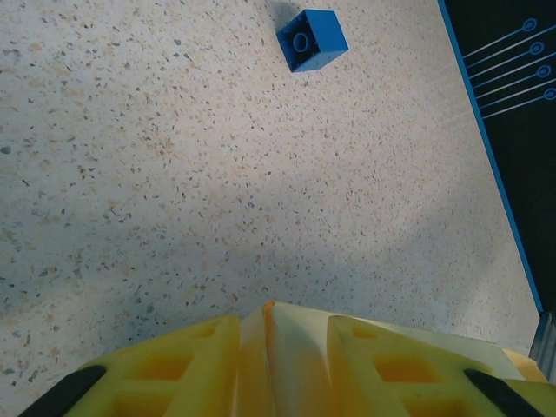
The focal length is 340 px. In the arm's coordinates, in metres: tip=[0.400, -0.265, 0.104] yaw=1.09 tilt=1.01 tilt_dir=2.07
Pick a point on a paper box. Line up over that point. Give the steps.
Paper box: at (301, 373)
Going straight down, the gripper lands at: (278, 332)
Gap right in the image ≈ 0.004 m
Gap up in the image ≈ -0.010 m
Image right, in the arm's axes = (cos(yaw), sin(yaw)) = (cos(1.09), sin(1.09)) = (0.462, 0.887)
Image up, in the arm's axes = (-sin(yaw), cos(yaw)) = (-0.887, 0.462)
Move = gap right * image right + gap up * image up = 0.004 * (0.462, 0.887) + (-0.010) * (-0.887, 0.462) = (0.011, -0.001) m
New position = tip + move = (0.400, -0.265) + (0.011, -0.001) = (0.411, -0.266) m
Length of the move = sqrt(0.011^2 + (-0.001)^2) = 0.011 m
Lined up to begin with (within 0.02 m)? 0.011 < 0.02, so yes
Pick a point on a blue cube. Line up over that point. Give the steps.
Blue cube: at (311, 39)
Going straight down, the gripper lands at: (278, 332)
Gap right in the image ≈ 0.079 m
Gap up in the image ≈ 0.195 m
Image right, in the arm's axes = (cos(yaw), sin(yaw)) = (cos(1.09), sin(1.09)) = (0.462, 0.887)
Image up, in the arm's axes = (-sin(yaw), cos(yaw)) = (-0.887, 0.462)
Move = gap right * image right + gap up * image up = 0.079 * (0.462, 0.887) + 0.195 * (-0.887, 0.462) = (-0.136, 0.160) m
New position = tip + move = (0.400, -0.265) + (-0.136, 0.160) = (0.264, -0.105) m
Length of the move = sqrt((-0.136)^2 + 0.160^2) = 0.210 m
Lined up to begin with (within 0.02 m)? 0.210 >= 0.02, so no
